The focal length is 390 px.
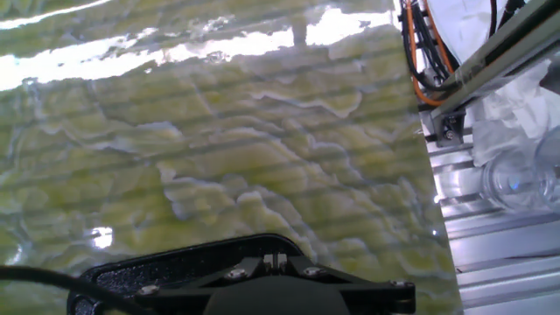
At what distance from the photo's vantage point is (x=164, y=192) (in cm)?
50.2

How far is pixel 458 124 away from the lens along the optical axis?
0.463 meters

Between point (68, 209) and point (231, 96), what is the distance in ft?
0.833

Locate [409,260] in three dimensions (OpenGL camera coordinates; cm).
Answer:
(15.1, -12.6, -47.0)

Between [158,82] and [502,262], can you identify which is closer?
[502,262]

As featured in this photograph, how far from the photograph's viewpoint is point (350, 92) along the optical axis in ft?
1.622

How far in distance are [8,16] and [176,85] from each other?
0.260 meters

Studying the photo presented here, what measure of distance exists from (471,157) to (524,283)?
6.11 inches

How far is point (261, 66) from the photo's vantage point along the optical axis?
0.507m

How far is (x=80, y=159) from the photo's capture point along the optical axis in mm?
515

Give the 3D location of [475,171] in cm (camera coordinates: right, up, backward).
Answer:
(23.0, -2.2, -47.3)

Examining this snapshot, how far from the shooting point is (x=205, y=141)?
50.4 cm

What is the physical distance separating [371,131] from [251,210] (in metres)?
0.177

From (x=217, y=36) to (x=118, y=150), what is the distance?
0.196 m

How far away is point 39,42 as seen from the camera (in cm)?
53.5

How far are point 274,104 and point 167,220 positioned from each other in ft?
0.652

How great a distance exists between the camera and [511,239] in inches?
18.27

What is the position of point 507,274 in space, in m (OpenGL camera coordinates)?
(0.260, -0.140, -0.461)

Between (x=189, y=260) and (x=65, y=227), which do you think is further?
(x=65, y=227)

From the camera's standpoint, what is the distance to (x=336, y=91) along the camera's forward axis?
496mm

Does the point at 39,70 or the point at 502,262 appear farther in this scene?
the point at 39,70
